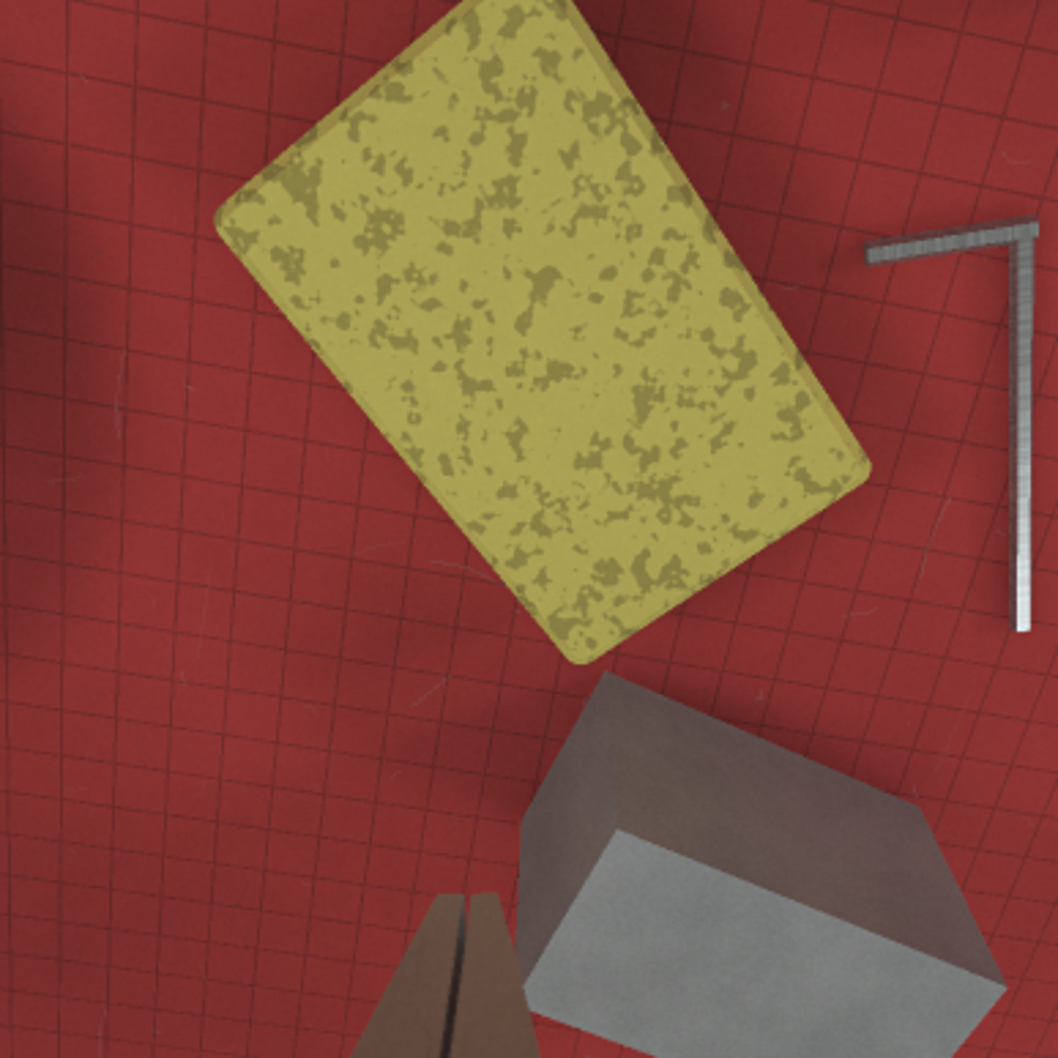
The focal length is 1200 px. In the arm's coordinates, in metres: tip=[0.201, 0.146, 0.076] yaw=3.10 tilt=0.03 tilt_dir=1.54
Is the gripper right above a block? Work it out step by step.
Block: at (744, 914)
Where the gripper would land: (510, 542)
Gap right in the image ≈ 0.042 m
Gap up in the image ≈ -0.059 m
Image right, in the arm's axes = (cos(yaw), sin(yaw)) = (cos(3.10), sin(3.10)) = (-0.999, 0.042)
Image up, in the arm's axes = (-sin(yaw), cos(yaw)) = (-0.042, -0.999)
Move = gap right × image right + gap up × image up = 0.042 × (-0.999, 0.042) + (-0.059) × (-0.042, -0.999) = (-0.039, 0.061) m
Target = tip + move = (0.201, 0.146) + (-0.039, 0.061) = (0.162, 0.207) m
Length of the move = √((-0.039)² + 0.061²) = 0.072 m
Lined up (within 0.02 m)? 0.072 ≥ 0.02, so no
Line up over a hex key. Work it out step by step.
Hex key: at (1021, 367)
Where the gripper would land: (510, 542)
Gap right in the image ≈ 0.098 m
Gap up in the image ≈ 0.025 m
Image right, in the arm's axes = (cos(yaw), sin(yaw)) = (cos(3.10), sin(3.10)) = (-0.999, 0.042)
Image up, in the arm's axes = (-sin(yaw), cos(yaw)) = (-0.042, -0.999)
Move = gap right × image right + gap up × image up = 0.098 × (-0.999, 0.042) + 0.025 × (-0.042, -0.999) = (-0.099, -0.021) m
Target = tip + move = (0.201, 0.146) + (-0.099, -0.021) = (0.102, 0.125) m
Length of the move = √((-0.099)² + (-0.021)²) = 0.101 m
Lined up before the move (within 0.02 m)? 0.101 ≥ 0.02, so no
